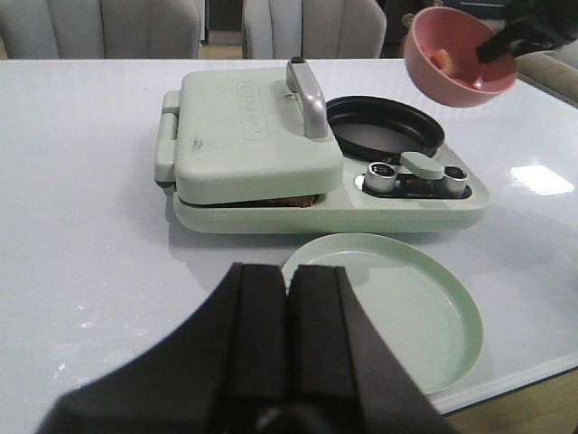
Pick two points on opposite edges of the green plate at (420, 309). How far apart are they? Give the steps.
True size ≈ 17.5 cm
Opposite edges: (318, 238), (475, 362)
Size in the image = √((475 - 318)² + (362 - 238)²) = 200 px
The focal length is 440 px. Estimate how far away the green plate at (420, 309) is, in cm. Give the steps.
Distance = focal length · true size / size in the image = 440 · 17.5 / 200 = 38.5 cm
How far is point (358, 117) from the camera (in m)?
0.630
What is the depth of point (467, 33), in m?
0.541
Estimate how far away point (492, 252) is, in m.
0.508
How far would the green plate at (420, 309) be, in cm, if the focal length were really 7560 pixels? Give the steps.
Distance = focal length · true size / size in the image = 7560 · 17.5 / 200 = 661.5 cm
